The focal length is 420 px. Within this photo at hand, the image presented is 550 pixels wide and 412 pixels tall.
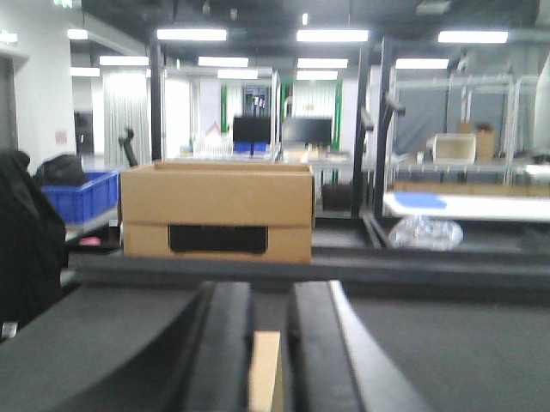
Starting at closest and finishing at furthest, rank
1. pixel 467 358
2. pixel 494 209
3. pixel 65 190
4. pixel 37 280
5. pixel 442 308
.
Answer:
pixel 467 358, pixel 442 308, pixel 37 280, pixel 65 190, pixel 494 209

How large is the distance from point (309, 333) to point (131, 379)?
31 millimetres

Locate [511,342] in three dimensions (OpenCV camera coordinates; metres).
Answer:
(0.464, 0.294, 0.799)

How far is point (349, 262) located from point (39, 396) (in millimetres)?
823

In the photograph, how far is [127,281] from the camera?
1.039 metres

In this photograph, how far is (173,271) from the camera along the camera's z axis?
102.0 cm

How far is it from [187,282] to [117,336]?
9.28 inches

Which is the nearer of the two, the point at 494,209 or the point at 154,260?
the point at 154,260

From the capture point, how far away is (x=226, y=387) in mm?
64

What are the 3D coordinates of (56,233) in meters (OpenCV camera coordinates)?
(-0.590, 0.136, 1.217)

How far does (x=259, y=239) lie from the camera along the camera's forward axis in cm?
102.7

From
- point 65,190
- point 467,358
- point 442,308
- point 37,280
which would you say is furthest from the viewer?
point 65,190

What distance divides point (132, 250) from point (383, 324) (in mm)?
604

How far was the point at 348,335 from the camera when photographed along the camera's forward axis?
7.7cm

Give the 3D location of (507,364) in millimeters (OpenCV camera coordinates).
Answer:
(415, 305, 727)

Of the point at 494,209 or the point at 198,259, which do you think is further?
the point at 494,209

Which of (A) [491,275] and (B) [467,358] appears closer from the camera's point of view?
(B) [467,358]

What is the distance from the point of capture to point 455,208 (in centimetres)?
231.8

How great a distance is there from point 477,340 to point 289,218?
17.83 inches

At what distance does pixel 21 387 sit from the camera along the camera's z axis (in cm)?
66.0

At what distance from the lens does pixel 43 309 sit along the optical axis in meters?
1.151

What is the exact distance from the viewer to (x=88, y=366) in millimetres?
713

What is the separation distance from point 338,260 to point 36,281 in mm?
818
